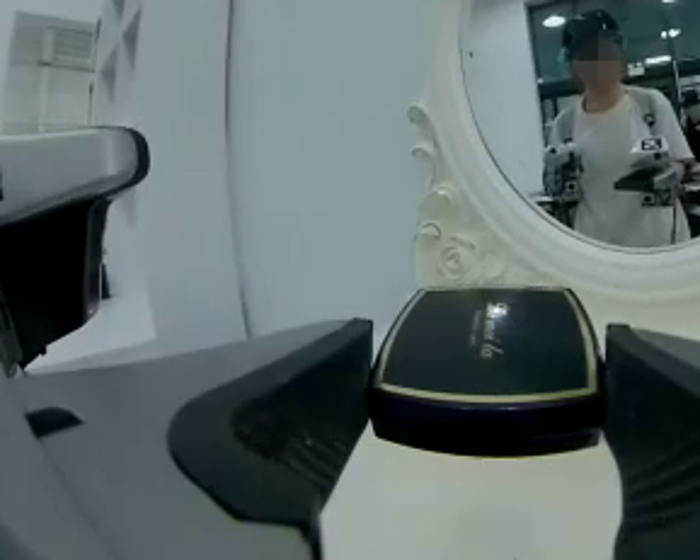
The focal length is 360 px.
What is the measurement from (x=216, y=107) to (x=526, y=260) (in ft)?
2.953

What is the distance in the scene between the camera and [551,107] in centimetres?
38.6

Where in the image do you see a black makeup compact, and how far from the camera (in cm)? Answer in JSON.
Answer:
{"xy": [488, 367], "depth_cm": 9.1}

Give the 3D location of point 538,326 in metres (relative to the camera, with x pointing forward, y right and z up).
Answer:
(0.095, 0.050, -0.015)

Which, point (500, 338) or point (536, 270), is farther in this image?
point (536, 270)

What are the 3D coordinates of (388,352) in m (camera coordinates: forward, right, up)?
(0.105, 0.010, -0.020)

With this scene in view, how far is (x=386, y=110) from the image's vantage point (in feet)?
1.870

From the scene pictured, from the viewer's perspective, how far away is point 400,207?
23.71 inches

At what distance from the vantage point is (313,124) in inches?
28.37

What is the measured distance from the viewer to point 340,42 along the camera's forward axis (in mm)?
615

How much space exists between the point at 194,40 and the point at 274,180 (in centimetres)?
45.9

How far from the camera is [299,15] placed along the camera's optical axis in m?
0.693

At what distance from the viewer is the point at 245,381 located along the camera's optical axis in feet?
0.235

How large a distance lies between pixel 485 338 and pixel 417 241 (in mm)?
450

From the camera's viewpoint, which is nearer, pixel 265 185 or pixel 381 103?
pixel 381 103

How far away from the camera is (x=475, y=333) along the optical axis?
10.0 centimetres

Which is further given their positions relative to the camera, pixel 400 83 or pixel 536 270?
pixel 400 83

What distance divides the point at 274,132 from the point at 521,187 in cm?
60.6
